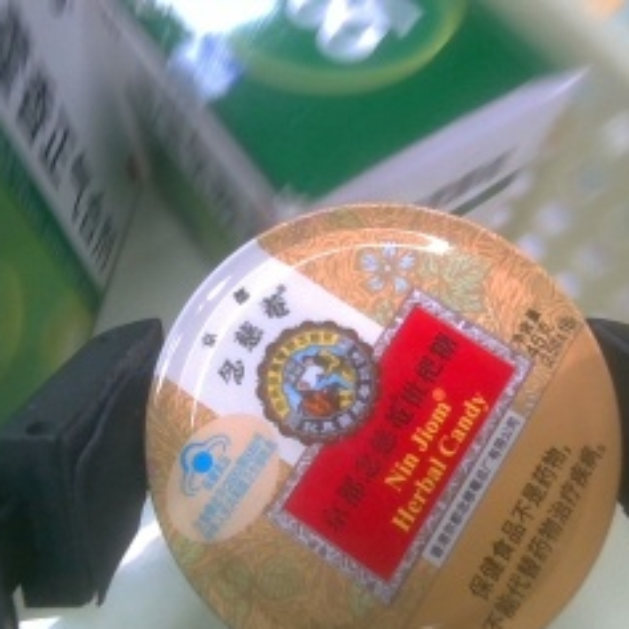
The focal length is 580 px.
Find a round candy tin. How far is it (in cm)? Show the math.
Pixel: (383, 428)
Endpoints: (149, 419), (617, 419)
Span in pixels = 617 − 149 = 468 px
True span ≈ 6.4 cm
Depth = focal length × true span ÷ span in pixels = 580 × 6.4 ÷ 468 = 7.9 cm
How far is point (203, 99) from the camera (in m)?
0.113
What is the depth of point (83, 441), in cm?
6.8
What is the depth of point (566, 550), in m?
0.076
